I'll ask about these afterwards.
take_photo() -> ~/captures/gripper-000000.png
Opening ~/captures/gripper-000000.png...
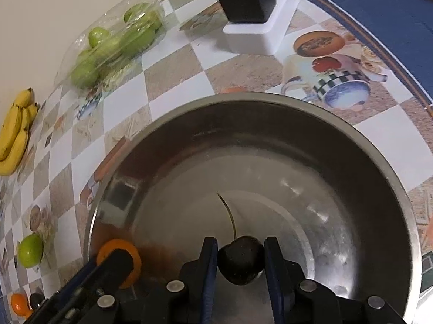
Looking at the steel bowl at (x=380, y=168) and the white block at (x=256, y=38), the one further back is the white block.
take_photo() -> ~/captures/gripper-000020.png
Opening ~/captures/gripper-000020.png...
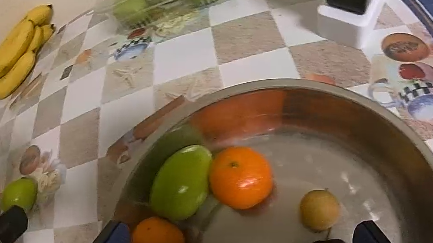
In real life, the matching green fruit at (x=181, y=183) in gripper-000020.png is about 2.2 inches long.
